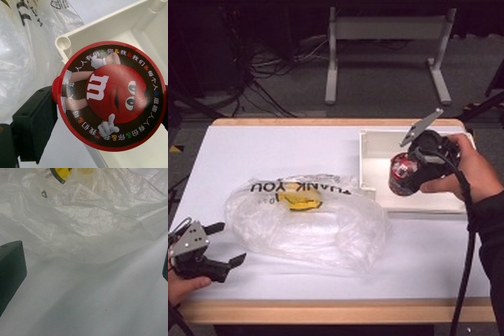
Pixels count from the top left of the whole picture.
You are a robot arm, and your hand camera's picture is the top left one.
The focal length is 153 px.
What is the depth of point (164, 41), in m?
0.275
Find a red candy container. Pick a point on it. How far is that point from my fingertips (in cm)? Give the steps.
Where the fingertips would meet: pixel (107, 92), depth ≈ 11.2 cm
Red candy container: pixel (111, 96), depth ≈ 8.4 cm
Ahead = object depth - fingertip depth = 8.4 - 11.2 = -2.8 cm
Right of the fingertips ≈ 0.0 cm
Down from the fingertips ≈ 0.0 cm
Total distance = √(ahead² + right² + down²) = √((-2.8)² + 0.0² + 0.0²) = 2.8 cm
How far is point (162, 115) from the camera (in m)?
0.085
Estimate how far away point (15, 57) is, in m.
0.246
